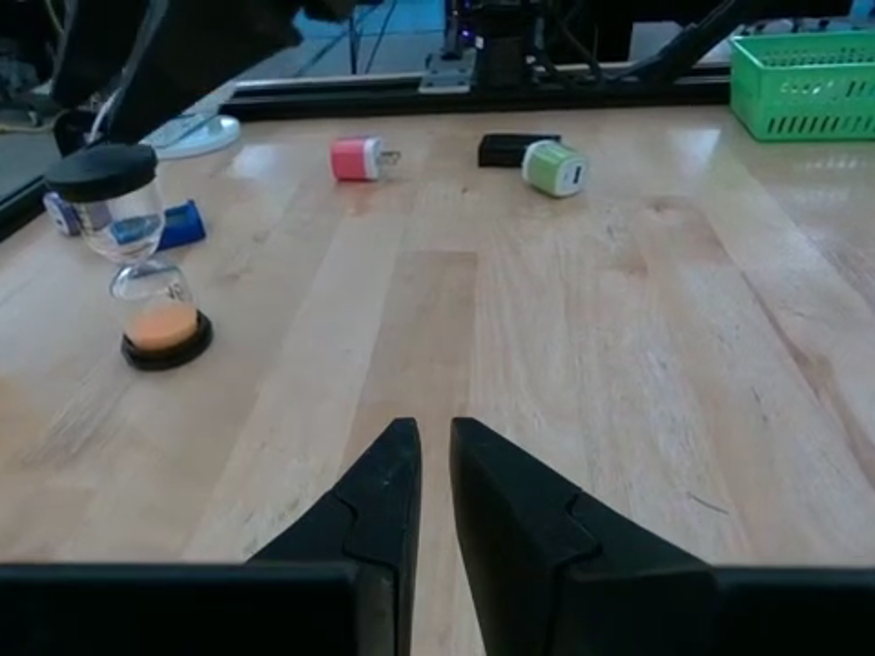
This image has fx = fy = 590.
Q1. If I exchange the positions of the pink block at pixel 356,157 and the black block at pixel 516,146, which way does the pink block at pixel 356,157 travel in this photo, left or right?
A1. right

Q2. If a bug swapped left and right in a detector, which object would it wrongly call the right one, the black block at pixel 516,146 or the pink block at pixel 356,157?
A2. the pink block

